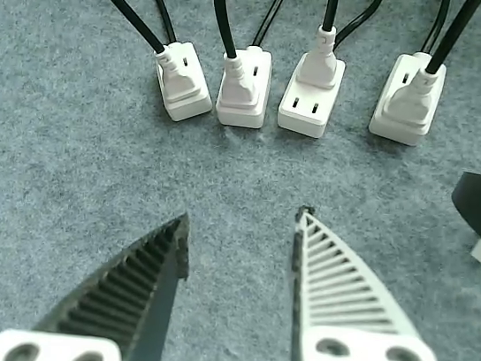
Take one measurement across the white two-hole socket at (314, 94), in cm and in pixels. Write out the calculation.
True span ~ 2.9 cm
Edges: (287, 86), (334, 101)
Apparent span = sqrt((334 - 287)**2 + (101 - 86)**2) = 49 px
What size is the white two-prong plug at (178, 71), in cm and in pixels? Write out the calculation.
True span ~ 5.4 cm
Edges: (171, 43), (191, 116)
Apparent span = sqrt((191 - 171)**2 + (116 - 43)**2) = 76 px
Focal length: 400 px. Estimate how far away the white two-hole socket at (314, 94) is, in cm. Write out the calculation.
Distance from the camera = focal length * true span / apparent span = 400 * 2.9 / 49 = 23.7 cm
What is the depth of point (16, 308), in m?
0.251
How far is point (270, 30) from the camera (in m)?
0.285
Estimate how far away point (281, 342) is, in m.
0.215
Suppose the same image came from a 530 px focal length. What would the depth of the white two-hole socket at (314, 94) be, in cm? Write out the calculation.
Distance from the camera = focal length * true span / apparent span = 530 * 2.9 / 49 = 31.4 cm
